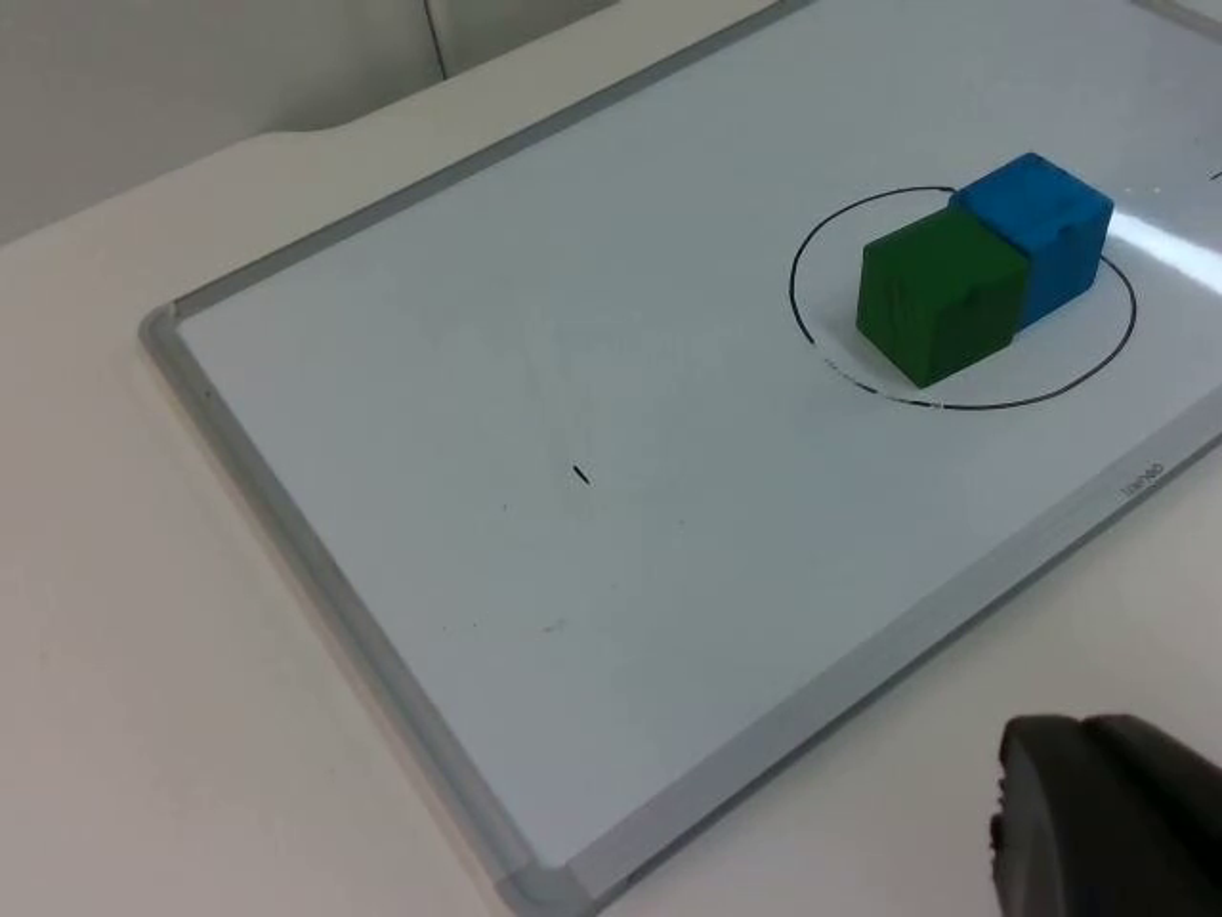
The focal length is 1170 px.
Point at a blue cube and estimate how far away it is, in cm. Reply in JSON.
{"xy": [1051, 214], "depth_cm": 50.3}
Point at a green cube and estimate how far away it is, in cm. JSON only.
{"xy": [944, 281], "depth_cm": 48.6}
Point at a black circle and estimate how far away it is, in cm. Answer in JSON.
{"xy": [913, 402], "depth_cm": 51.2}
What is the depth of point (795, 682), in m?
0.430
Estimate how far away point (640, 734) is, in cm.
42.4
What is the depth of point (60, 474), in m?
0.546
